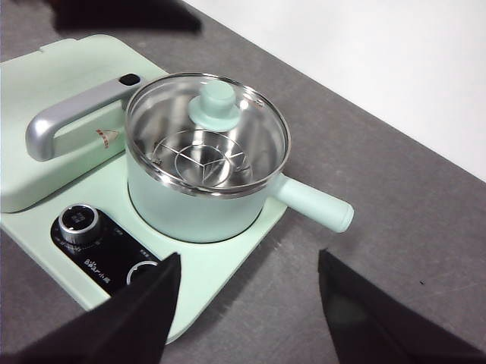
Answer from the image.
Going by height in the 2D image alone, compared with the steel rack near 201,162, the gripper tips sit lower.
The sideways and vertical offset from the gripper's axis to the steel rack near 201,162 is 53 millimetres to the left and 46 millimetres down.
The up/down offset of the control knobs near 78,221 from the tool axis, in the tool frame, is 73 millimetres down.
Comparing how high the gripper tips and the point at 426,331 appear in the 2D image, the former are higher.
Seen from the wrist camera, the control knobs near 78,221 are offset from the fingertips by 152 millimetres to the left.
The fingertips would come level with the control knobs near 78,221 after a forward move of 169 millimetres.
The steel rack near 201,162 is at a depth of 378 millimetres.
